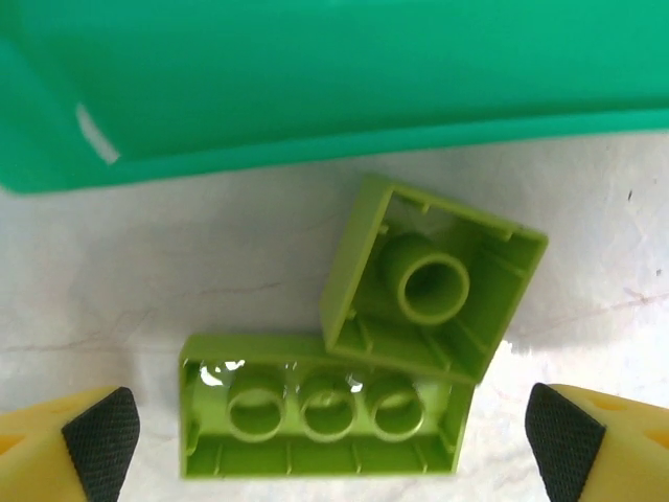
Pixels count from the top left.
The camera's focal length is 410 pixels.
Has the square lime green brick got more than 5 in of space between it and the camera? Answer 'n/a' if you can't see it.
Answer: No.
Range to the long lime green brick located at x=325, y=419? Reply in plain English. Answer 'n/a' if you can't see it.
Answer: I'd say 3.7 in.
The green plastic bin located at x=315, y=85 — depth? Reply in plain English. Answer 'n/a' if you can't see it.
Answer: Roughly 3.2 in from the viewpoint.
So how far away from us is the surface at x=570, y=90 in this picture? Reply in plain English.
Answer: Close to 3.5 in.
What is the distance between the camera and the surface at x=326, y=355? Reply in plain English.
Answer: Maybe 3.5 in.
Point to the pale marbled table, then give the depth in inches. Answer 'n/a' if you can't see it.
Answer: x=127, y=272, 3.5 in
